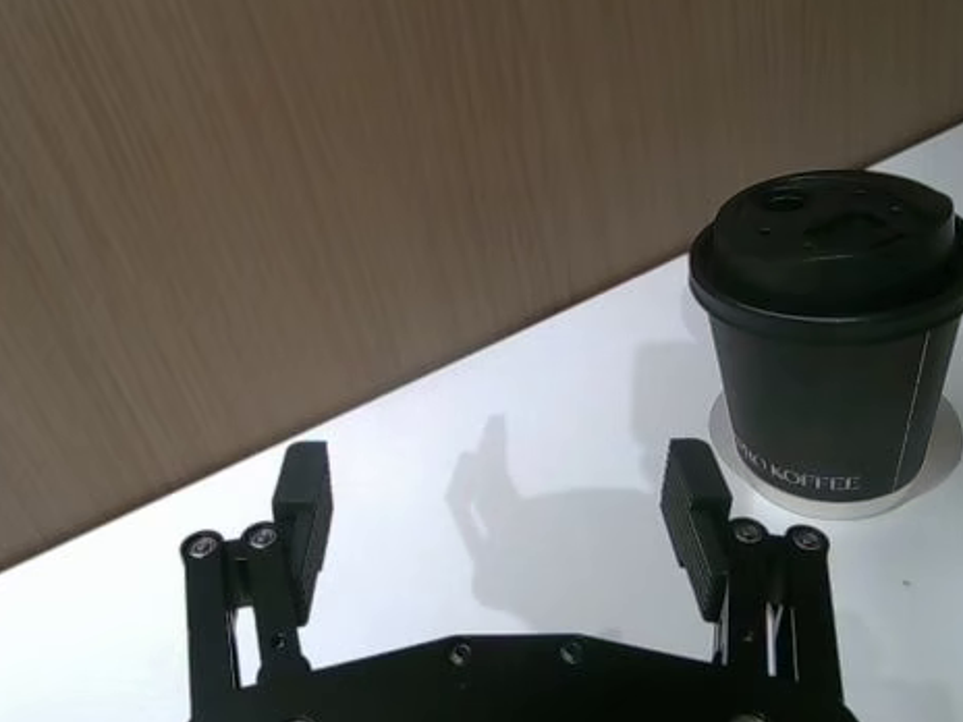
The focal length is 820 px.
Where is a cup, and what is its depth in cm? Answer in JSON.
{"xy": [835, 341], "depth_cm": 22.2}
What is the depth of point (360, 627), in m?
0.300
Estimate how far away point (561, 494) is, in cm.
33.8
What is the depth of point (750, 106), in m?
0.470
